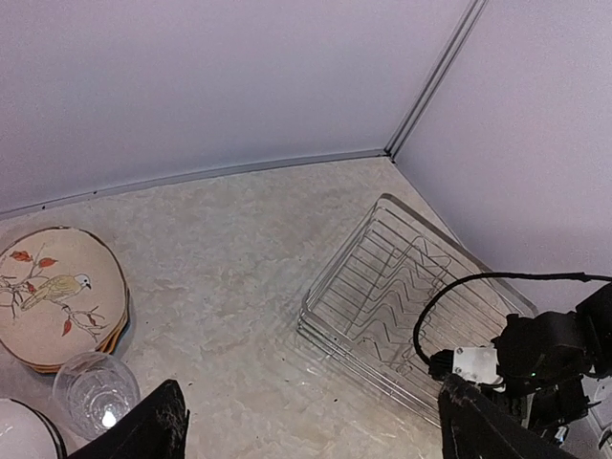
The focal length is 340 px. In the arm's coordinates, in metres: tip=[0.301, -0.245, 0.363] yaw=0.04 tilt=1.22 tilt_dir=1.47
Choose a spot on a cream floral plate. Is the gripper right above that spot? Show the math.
Cream floral plate: at (64, 295)
Going straight down, the gripper lands at: (215, 457)
Error right in the image ~ -0.224 m
Error up in the image ~ 0.153 m
Image right, in the arm's axes = (cos(yaw), sin(yaw)) = (cos(0.04), sin(0.04)) = (0.999, 0.040)
Image up, in the arm's axes = (-sin(yaw), cos(yaw)) = (-0.040, 0.999)
Move = error right * image right + error up * image up = -0.224 * (0.999, 0.040) + 0.153 * (-0.040, 0.999) = (-0.230, 0.144) m
New position = tip + move = (0.301, -0.245) + (-0.230, 0.144) = (0.071, -0.101) m
Distance to move = sqrt((-0.230)**2 + 0.144**2) = 0.271 m
Lined up (within 0.02 m)? 0.271 >= 0.02, so no
